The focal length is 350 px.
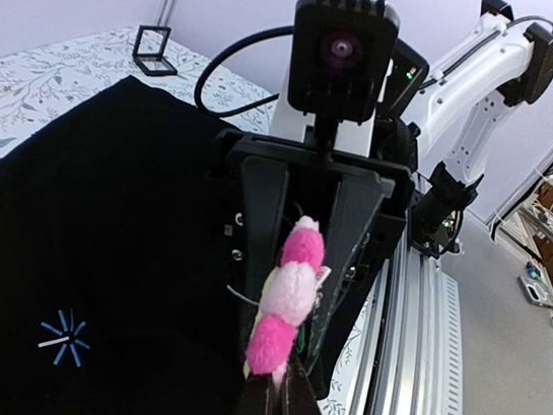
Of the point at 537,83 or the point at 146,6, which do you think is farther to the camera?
the point at 146,6

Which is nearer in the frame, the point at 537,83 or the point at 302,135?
the point at 302,135

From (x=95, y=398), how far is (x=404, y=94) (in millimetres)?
313

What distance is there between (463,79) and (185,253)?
0.323m

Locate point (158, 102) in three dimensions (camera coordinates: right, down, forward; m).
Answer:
(-0.192, -0.169, 0.524)

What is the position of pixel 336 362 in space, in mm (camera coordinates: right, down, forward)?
(62, 163, 334)

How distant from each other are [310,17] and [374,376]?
0.362m

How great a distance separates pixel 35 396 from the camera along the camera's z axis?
188 mm

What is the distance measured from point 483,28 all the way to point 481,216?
0.645m

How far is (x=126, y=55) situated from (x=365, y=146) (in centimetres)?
62.7

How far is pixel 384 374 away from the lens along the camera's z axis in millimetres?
347

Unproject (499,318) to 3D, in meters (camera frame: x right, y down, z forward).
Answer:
(0.408, 0.208, 0.524)

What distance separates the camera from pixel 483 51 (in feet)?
0.874

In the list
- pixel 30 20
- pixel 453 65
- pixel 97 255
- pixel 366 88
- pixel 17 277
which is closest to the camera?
pixel 366 88

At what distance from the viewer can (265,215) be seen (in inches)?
5.04

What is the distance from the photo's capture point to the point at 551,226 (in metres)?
1.050

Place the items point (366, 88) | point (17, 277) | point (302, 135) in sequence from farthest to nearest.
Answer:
point (17, 277) > point (302, 135) > point (366, 88)

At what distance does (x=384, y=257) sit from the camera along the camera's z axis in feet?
0.586

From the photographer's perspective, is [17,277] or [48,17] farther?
[48,17]

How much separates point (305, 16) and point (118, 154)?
37.0 cm

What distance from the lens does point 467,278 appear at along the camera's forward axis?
56.8 centimetres

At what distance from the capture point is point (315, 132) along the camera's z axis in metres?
0.154

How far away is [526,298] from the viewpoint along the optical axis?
627 millimetres
